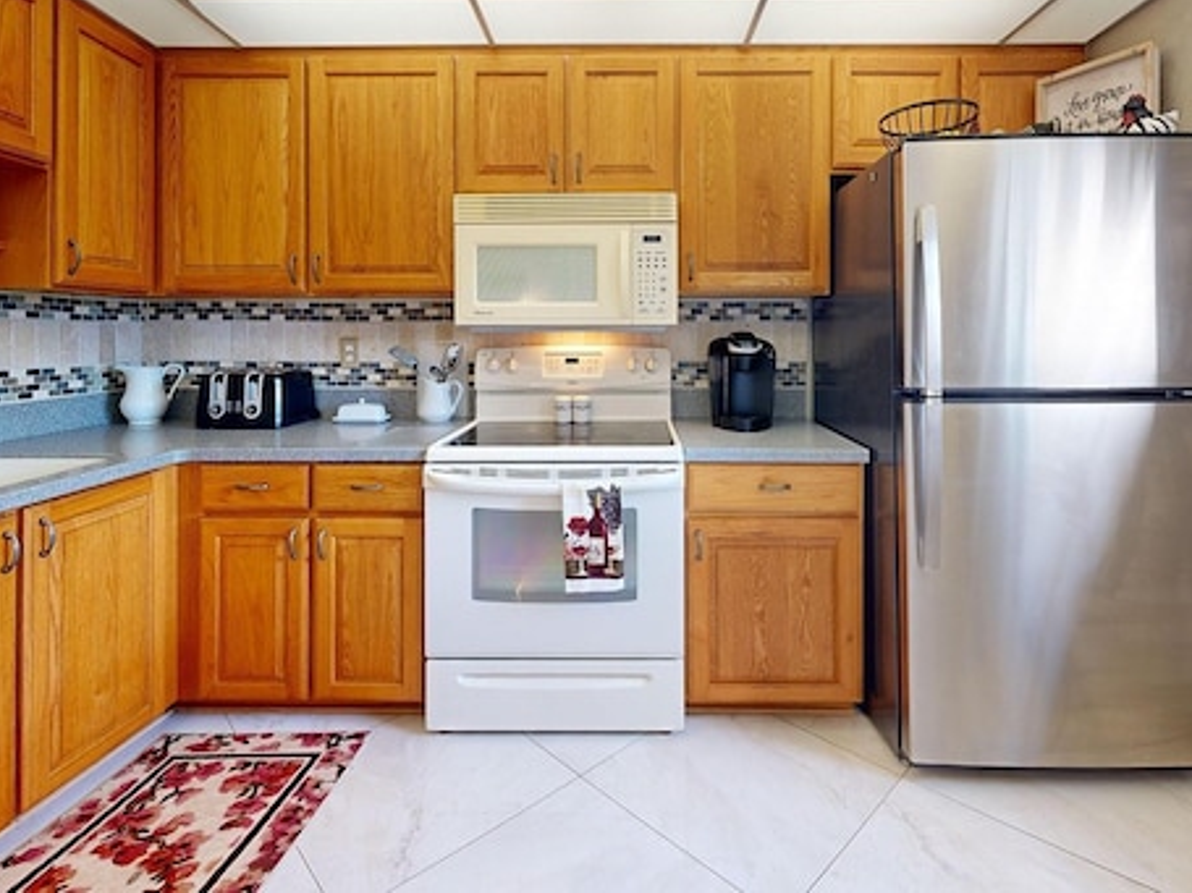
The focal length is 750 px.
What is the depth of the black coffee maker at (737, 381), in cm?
252.3
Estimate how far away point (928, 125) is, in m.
2.482
